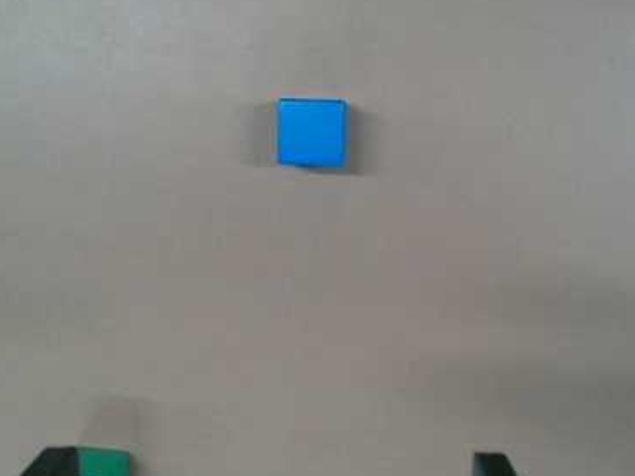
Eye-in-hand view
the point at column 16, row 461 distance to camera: 0.623 m
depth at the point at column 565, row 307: 0.561 m
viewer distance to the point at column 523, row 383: 0.576 m
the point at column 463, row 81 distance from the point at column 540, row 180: 0.103 m
